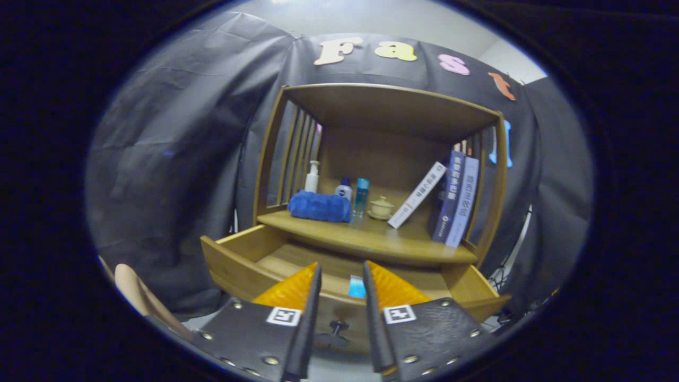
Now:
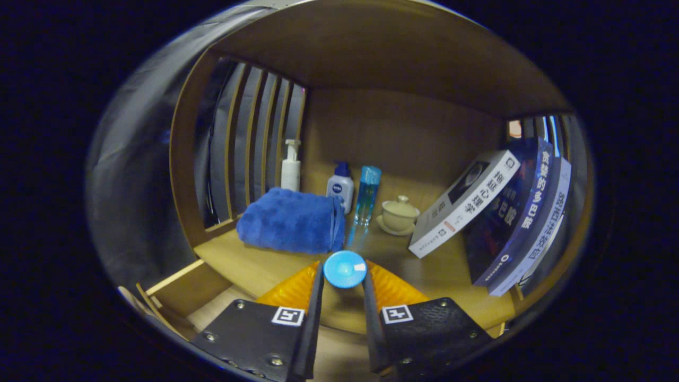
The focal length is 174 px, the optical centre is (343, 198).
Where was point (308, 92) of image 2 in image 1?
[323, 129]
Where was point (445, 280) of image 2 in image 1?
[413, 238]
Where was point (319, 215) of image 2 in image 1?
[338, 199]
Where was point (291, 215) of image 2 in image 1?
[322, 198]
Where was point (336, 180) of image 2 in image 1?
[341, 188]
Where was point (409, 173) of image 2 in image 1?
[387, 184]
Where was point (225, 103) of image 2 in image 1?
[257, 127]
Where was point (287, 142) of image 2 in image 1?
[311, 162]
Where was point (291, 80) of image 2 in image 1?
[315, 121]
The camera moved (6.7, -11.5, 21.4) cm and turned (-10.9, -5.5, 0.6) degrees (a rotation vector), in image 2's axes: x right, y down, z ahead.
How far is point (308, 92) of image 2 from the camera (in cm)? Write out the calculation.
In image 1: (323, 129)
Lens distortion: too large to triangulate
Depth ~ 37.8 cm
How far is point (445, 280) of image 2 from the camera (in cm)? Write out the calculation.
In image 1: (413, 238)
Lens distortion: too large to triangulate
Depth ~ 20.8 cm
